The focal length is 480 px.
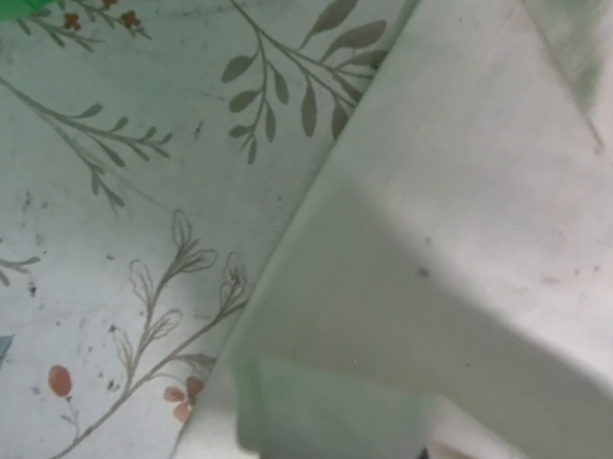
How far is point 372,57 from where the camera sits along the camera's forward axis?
0.391 ft

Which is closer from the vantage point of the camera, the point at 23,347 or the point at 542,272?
the point at 542,272

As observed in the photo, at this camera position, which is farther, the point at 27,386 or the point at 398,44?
the point at 27,386

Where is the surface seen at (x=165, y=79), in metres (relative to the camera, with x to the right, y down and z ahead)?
(-0.034, -0.035, 0.126)

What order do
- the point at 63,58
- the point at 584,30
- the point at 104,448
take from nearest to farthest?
the point at 584,30 → the point at 63,58 → the point at 104,448

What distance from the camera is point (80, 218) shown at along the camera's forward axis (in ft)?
0.44

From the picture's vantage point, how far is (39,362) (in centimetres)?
14.4

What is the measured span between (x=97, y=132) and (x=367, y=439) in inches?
3.69

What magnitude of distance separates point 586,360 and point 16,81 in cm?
15.8

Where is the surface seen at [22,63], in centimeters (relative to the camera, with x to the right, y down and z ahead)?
(-6.7, -3.8, 12.8)

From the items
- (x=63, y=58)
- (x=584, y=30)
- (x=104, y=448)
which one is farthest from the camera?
(x=104, y=448)

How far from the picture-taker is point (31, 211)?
5.35 inches

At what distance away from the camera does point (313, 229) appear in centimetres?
13.0

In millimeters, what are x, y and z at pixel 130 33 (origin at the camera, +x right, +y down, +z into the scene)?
(-41, -45, 124)

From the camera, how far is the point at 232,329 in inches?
5.43

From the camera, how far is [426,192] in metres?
0.12

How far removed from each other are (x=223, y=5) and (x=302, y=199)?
0.160 feet

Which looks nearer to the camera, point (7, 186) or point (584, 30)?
point (584, 30)

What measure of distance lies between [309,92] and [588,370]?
10.0 cm

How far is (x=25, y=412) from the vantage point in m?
0.15

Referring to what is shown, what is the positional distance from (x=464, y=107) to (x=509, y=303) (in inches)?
1.94

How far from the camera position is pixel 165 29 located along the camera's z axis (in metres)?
0.12
